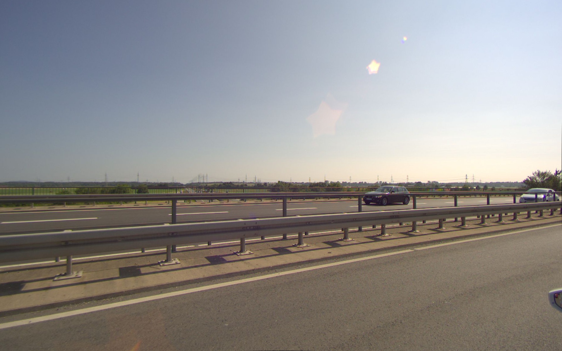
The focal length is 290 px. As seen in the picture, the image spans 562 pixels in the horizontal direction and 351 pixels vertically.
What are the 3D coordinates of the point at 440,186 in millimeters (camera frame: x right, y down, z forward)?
(19725, 1071, 36071)

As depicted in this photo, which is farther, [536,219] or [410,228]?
[536,219]

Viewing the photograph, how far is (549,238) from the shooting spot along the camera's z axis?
306 inches

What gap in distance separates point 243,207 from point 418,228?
10.1 meters

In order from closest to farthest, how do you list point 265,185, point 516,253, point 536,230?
1. point 516,253
2. point 536,230
3. point 265,185

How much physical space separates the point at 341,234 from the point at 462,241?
3000mm

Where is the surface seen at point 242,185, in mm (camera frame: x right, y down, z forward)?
(-3139, 546, 22224)

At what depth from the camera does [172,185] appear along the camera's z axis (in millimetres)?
19494

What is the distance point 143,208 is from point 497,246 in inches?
588

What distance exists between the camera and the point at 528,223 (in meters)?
10.4

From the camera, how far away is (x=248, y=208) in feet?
52.8

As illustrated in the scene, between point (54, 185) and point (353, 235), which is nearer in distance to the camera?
point (353, 235)

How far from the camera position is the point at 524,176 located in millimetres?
62667

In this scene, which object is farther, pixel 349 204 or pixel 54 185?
pixel 349 204

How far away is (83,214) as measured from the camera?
41.4 ft

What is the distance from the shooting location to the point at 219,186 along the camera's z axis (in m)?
21.2

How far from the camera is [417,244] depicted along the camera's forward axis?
22.2 ft

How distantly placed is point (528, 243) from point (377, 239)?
3885mm

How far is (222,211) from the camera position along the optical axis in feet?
48.8

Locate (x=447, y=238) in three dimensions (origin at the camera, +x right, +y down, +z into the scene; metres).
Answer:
(4.24, 1.52, 7.42)

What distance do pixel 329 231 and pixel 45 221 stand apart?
34.4 ft

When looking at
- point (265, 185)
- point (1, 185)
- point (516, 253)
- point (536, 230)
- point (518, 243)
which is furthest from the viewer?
point (265, 185)

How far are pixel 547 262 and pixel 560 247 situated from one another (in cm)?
201
